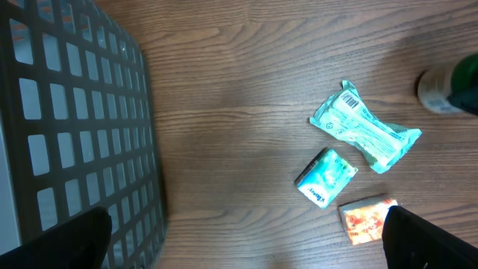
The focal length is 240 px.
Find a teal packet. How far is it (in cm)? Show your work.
Pixel: (384, 140)
Edges: (327, 98), (404, 155)
Size in the image = √((404 - 327)² + (155 - 98)²) = 96 px
Real size ≈ 12.5 cm
Distance = focal length · real size / size in the image = 240 · 12.5 / 96 = 31.2 cm
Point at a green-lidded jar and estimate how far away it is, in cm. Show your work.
Pixel: (449, 81)
Edges: (447, 64), (447, 113)
Size in the image = 113 - 64 = 49 px
Real size ≈ 6.1 cm
Distance = focal length · real size / size in the image = 240 · 6.1 / 49 = 29.9 cm
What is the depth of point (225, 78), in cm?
37.4
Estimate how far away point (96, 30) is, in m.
0.235
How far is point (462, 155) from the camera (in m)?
0.343
